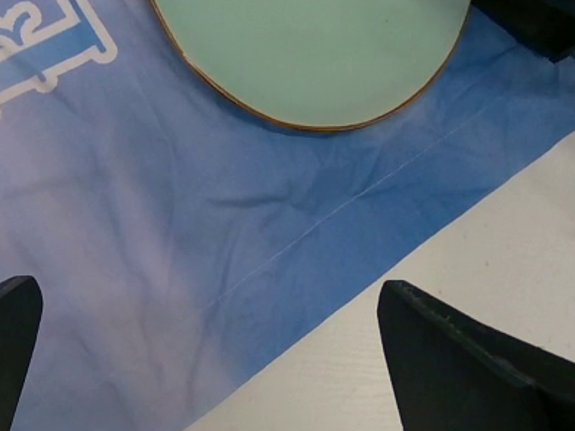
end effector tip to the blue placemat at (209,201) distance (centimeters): 16.0
